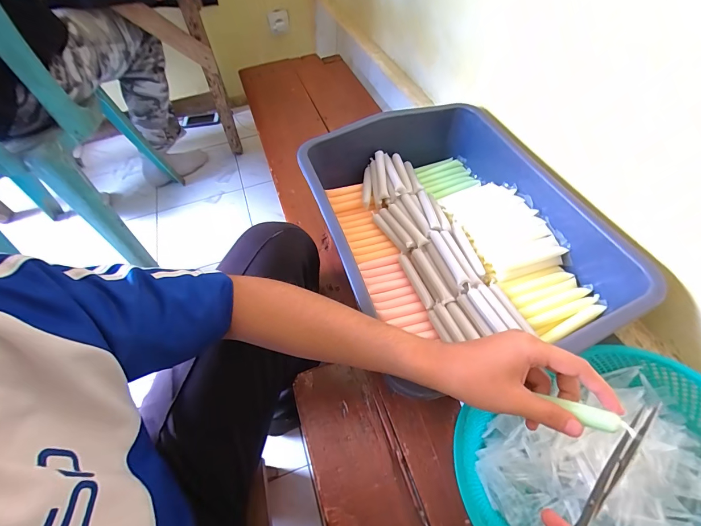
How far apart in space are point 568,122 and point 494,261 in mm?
549

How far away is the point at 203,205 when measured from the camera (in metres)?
1.160

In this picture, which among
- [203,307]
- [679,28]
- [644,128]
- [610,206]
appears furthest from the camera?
[610,206]

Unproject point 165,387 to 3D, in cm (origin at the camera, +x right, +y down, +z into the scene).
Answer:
(-24.0, 16.2, 43.8)

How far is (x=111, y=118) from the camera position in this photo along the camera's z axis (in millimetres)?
1015

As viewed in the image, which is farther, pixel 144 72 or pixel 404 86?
pixel 144 72

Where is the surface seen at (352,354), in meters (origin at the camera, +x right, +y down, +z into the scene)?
(0.002, 0.088, 0.328)

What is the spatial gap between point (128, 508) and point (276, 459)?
1.711 ft

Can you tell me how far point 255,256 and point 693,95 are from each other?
3.177ft

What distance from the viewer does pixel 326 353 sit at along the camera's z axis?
0.343 m

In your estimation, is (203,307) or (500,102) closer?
(203,307)

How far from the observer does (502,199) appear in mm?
590

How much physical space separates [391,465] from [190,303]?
1.084 feet

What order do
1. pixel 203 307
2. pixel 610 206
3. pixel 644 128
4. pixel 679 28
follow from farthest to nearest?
pixel 610 206 > pixel 644 128 > pixel 679 28 > pixel 203 307

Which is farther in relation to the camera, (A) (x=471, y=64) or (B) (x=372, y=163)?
(A) (x=471, y=64)

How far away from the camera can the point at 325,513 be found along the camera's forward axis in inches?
16.49

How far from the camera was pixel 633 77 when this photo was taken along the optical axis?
0.740 meters

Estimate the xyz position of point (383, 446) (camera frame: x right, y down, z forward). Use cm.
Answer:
(4.5, 24.7, 45.6)

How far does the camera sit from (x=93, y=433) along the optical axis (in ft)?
0.820

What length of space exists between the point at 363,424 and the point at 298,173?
0.529 metres

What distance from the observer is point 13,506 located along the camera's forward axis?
0.583 feet

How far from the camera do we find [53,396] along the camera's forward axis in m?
0.227

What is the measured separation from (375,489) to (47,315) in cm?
40.1
